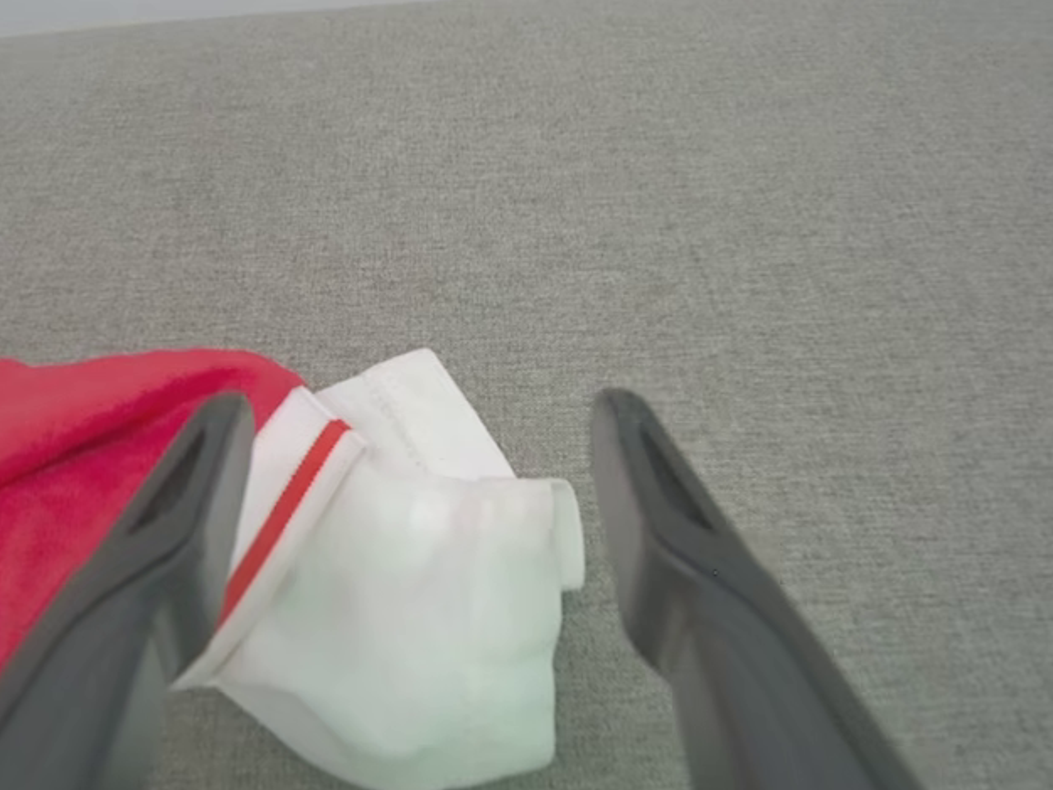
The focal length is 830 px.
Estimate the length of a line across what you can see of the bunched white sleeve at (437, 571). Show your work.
Physical span ≈ 7.6 cm
Opposite edges: (346, 782), (493, 442)
Span in the image = √((493 − 346)² + (782 − 442)²) = 370 px
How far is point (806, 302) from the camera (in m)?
0.227
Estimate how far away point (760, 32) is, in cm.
34.4
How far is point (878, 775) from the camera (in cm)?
6.1
